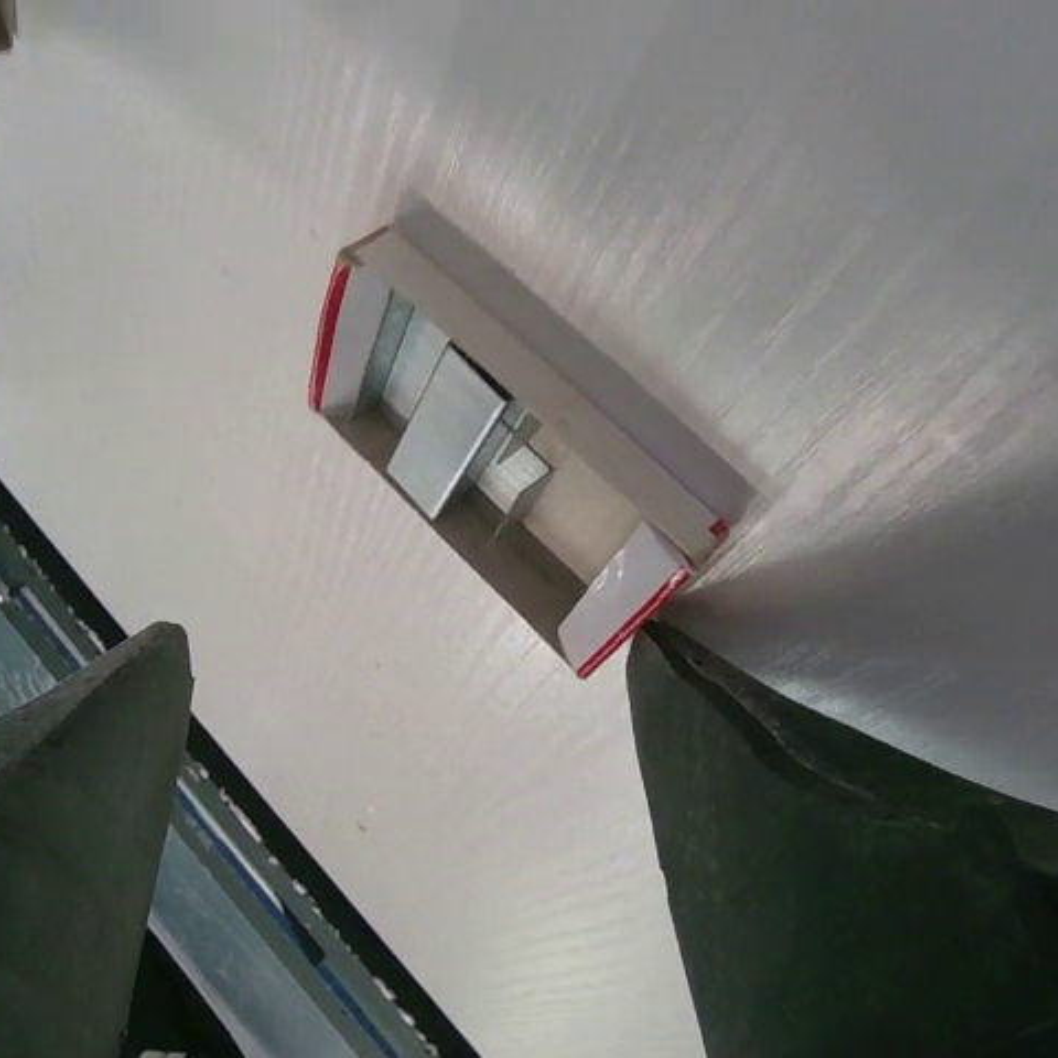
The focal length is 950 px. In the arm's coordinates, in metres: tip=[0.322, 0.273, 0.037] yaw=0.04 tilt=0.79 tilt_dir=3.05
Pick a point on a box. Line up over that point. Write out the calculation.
Box: at (552, 468)
Going straight down, the gripper lands at: (493, 570)
Gap right in the picture ≈ 0.005 m
Gap up in the picture ≈ 0.023 m
Picture right, in the arm's axes = (cos(yaw), sin(yaw)) = (cos(0.04), sin(0.04)) = (0.999, 0.040)
Picture up, in the arm's axes = (-sin(yaw), cos(yaw)) = (-0.040, 0.999)
Move = gap right × picture right + gap up × picture up = 0.005 × (0.999, 0.040) + 0.023 × (-0.040, 0.999) = (0.004, 0.023) m
Goal = tip + move = (0.322, 0.273) + (0.004, 0.023) = (0.326, 0.296) m
Distance to move = √(0.004² + 0.023²) = 0.023 m
Already lined up (within 0.02 m)? 0.023 ≥ 0.02, so no
